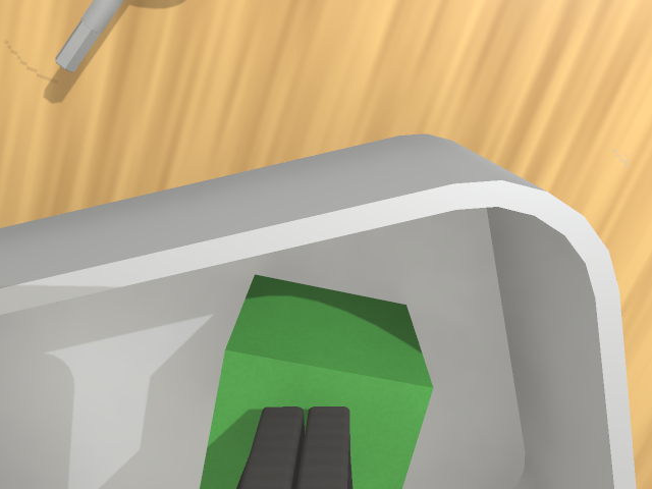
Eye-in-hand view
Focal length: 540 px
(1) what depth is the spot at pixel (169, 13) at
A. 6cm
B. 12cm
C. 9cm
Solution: B
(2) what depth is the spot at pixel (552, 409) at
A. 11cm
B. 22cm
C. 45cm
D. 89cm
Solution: A
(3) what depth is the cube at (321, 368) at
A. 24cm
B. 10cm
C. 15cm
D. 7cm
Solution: B
